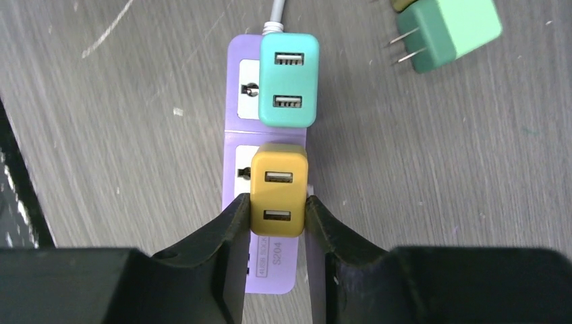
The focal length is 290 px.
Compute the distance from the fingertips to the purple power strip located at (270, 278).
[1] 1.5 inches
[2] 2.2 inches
2
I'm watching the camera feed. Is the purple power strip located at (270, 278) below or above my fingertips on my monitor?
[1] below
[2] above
1
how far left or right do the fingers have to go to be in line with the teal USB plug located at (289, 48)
right 0.2 inches
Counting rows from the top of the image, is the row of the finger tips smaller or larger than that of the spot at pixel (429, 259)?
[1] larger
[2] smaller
2
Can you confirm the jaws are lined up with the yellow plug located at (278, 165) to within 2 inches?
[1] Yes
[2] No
1
